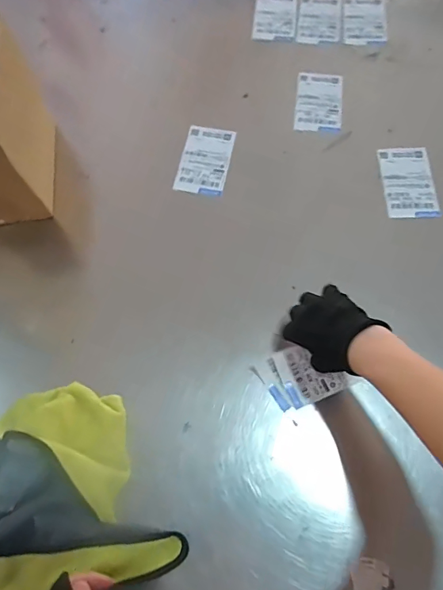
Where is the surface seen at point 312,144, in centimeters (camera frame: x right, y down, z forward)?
(15.1, -25.1, 72.3)

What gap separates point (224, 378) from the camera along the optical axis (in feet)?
1.84

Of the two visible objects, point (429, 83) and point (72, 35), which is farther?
point (72, 35)

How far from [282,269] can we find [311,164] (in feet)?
0.60

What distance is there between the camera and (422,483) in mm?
501

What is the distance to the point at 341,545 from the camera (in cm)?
48.1

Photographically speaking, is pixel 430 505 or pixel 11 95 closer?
pixel 430 505

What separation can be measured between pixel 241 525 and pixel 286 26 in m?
0.84

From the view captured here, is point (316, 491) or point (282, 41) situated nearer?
point (316, 491)

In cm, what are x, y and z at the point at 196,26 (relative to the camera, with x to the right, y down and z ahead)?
(-4.7, -50.8, 81.9)

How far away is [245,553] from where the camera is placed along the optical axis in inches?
19.62

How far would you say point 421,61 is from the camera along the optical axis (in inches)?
29.64

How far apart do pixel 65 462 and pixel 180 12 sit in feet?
2.68

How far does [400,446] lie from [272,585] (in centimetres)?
21.7

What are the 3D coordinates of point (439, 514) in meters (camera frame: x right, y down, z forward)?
(0.240, 0.242, 0.478)

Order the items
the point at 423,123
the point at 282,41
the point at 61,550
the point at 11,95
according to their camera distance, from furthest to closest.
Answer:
the point at 282,41
the point at 423,123
the point at 11,95
the point at 61,550

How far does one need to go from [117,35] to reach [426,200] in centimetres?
64.3

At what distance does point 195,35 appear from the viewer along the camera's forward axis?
81.2 centimetres

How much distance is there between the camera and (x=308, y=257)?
762 mm

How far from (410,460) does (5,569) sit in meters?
0.47

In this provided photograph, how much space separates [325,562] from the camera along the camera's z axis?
47.8cm

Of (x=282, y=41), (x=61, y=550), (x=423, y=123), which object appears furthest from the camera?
(x=282, y=41)

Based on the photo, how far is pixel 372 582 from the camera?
469mm
